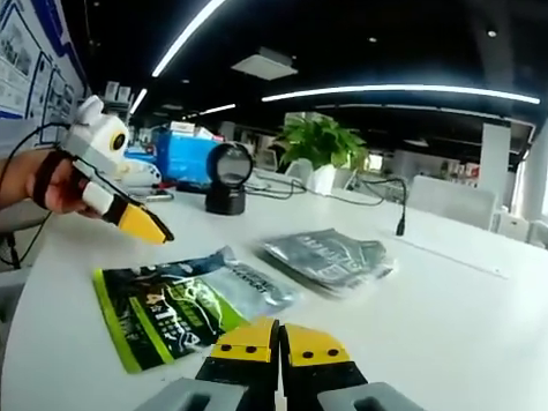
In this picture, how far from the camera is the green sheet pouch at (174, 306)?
16.6 cm.
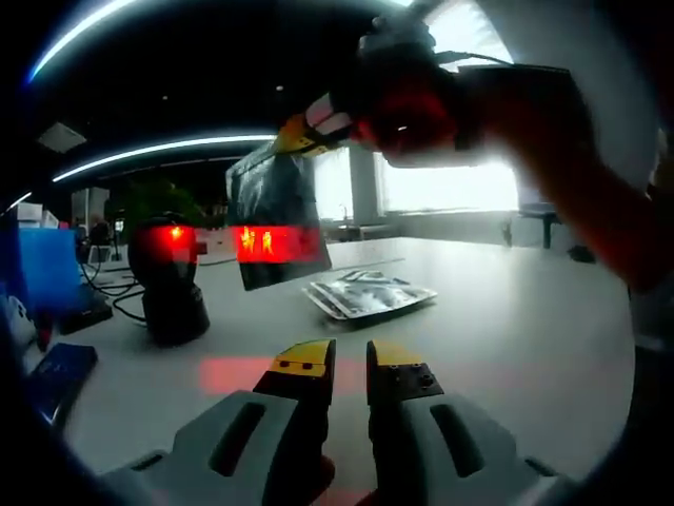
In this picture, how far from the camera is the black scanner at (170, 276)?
17.4 cm.
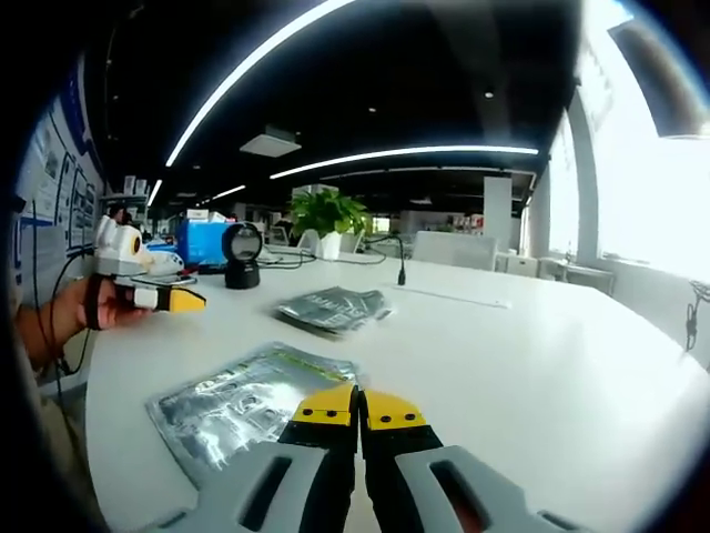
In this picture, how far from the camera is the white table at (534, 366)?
18.6 cm.
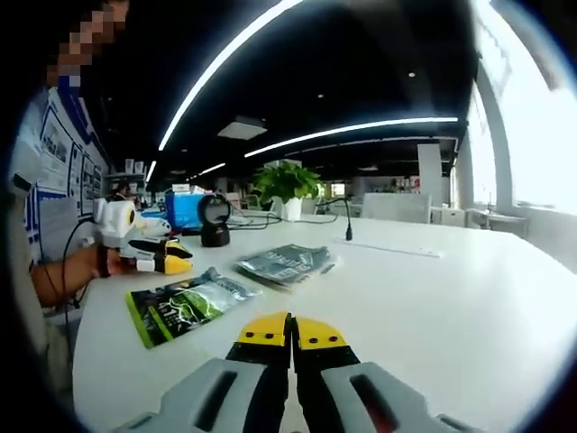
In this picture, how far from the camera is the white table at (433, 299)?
18.3 cm.
